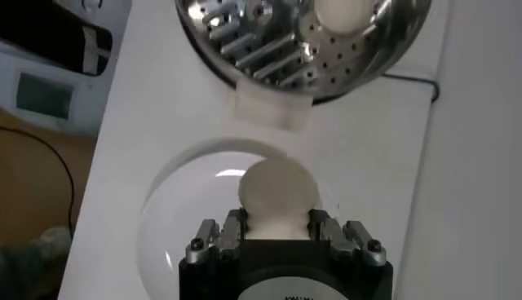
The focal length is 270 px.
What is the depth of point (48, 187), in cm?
111.2
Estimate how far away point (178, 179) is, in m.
0.442
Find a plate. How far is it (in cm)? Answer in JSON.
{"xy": [188, 221], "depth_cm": 45.8}
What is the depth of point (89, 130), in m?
0.951
